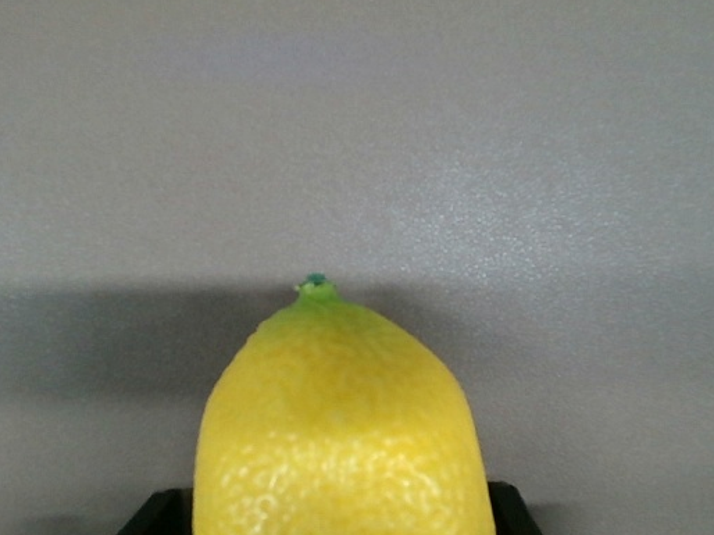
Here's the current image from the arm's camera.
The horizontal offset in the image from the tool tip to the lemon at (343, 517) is 0.5 cm right.
